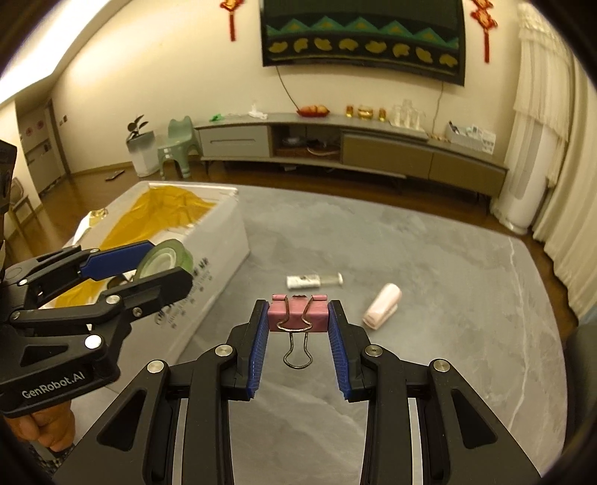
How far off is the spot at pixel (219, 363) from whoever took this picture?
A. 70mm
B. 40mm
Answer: A
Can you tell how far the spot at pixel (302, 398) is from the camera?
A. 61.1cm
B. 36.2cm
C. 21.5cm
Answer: C
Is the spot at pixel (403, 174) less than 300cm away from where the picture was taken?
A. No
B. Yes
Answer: B
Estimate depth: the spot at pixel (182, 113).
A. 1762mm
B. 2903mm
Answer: A
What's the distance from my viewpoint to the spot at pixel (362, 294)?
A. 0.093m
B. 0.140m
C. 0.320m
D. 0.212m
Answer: C
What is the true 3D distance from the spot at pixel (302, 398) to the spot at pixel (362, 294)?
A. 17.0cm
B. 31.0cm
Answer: A
